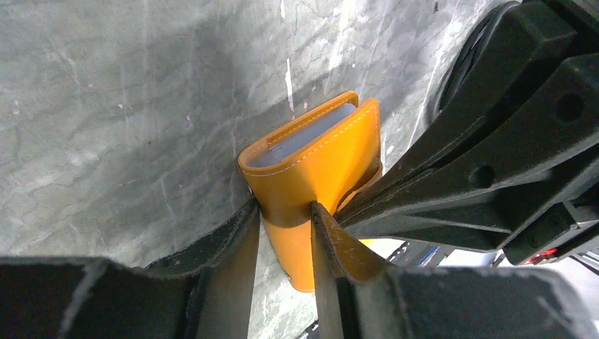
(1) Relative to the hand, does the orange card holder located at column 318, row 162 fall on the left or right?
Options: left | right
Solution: right
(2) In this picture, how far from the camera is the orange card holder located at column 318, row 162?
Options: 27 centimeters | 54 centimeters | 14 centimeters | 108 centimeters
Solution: 14 centimeters
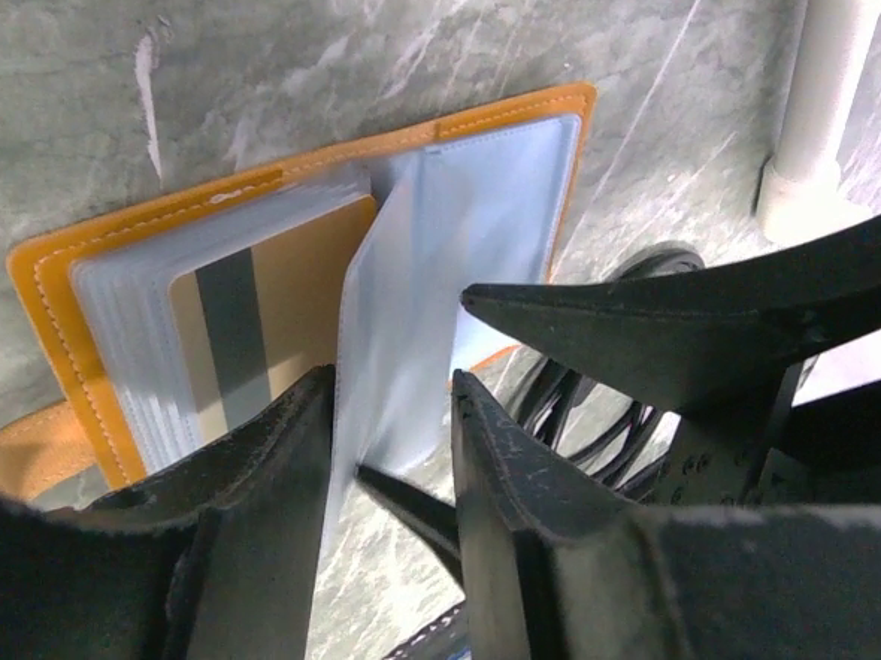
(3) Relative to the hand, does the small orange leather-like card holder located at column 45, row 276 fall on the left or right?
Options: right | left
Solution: left
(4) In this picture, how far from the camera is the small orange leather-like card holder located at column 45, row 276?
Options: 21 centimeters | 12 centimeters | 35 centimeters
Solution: 12 centimeters
